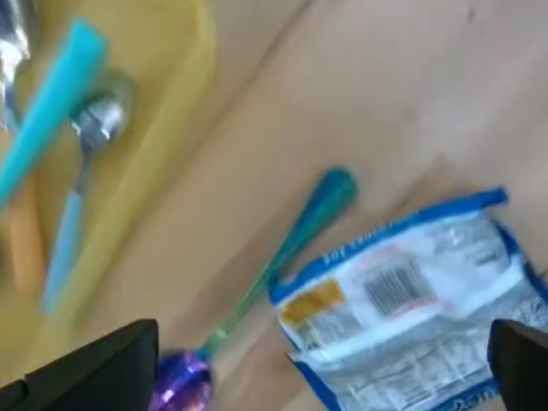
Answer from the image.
Operator: Along the gripper's forward direction, how far do the fingertips have left to the packet at column 388, row 308?
[A] 115 millimetres
[B] 230 millimetres
Robot: A
Operator: In order to align with the packet at column 388, row 308, should the arm translate left or right?
[A] left
[B] right
Robot: B
